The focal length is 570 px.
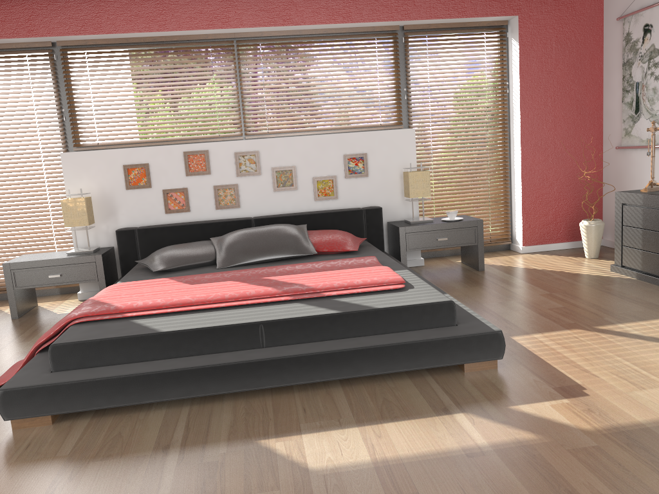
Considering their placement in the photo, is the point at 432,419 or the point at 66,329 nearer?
the point at 432,419

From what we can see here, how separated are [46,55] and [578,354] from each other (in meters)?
4.50

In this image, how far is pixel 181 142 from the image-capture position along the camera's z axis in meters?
4.88

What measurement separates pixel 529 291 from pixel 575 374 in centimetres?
148

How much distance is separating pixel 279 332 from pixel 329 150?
99.1 inches

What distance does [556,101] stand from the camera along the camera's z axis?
202 inches

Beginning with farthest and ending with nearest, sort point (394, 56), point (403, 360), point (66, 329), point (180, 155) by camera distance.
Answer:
point (394, 56), point (180, 155), point (66, 329), point (403, 360)

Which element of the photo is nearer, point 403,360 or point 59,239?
point 403,360

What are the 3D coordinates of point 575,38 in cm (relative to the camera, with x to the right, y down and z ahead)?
(218, -185, 506)

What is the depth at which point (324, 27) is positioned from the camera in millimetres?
4876

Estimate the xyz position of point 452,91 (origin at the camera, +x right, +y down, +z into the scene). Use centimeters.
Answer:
(112, -141, 517)

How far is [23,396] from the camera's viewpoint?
7.68 feet

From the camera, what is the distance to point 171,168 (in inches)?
183

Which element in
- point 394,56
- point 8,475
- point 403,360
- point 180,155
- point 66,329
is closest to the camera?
point 8,475

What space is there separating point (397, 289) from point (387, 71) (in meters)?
2.71

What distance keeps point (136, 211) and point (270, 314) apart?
2439 millimetres

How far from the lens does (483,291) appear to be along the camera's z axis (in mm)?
4032

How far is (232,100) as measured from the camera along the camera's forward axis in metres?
4.96

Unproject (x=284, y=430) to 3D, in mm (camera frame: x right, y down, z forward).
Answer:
(-175, 708, 2200)

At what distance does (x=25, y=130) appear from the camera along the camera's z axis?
186 inches

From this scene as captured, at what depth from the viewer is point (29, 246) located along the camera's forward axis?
4.85 m

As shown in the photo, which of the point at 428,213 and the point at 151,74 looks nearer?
the point at 151,74

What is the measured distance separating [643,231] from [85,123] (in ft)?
14.4
